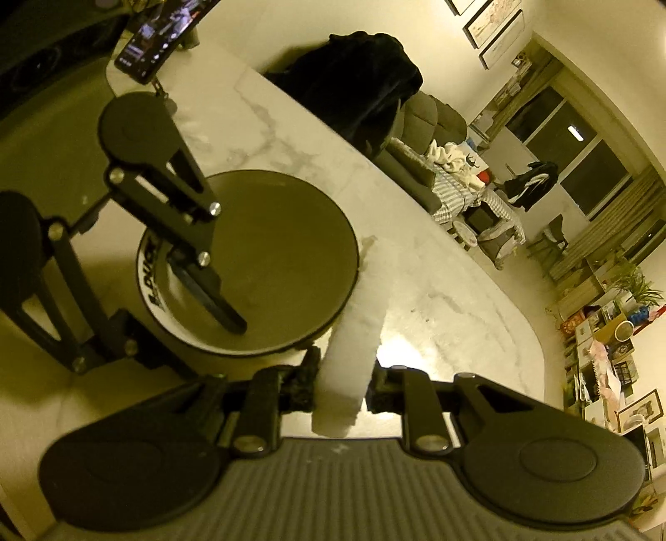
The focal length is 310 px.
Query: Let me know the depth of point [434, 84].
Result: 1.87m
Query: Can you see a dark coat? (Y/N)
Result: Y
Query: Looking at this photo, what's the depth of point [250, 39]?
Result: 0.76m
